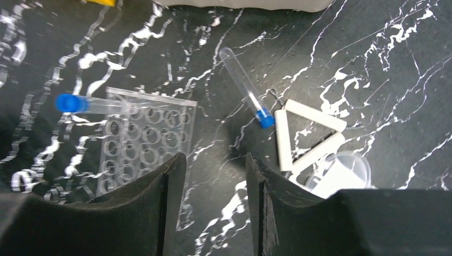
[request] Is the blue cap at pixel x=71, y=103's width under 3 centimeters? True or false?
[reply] true
